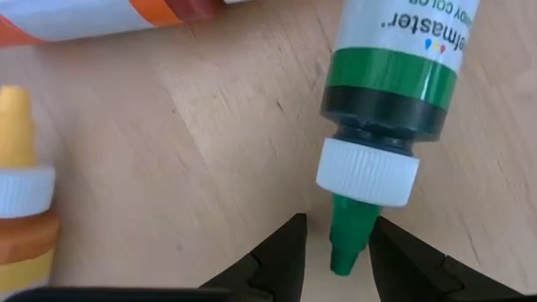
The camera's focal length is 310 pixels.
the yellow-orange bottle at <19, 191> position wrt fingertips: 101 mm to the left / 18 mm up / 8 mm back
fingertip offset to the green food-colouring bottle at <395, 57>: 11 mm to the right / 57 mm up / 18 mm back
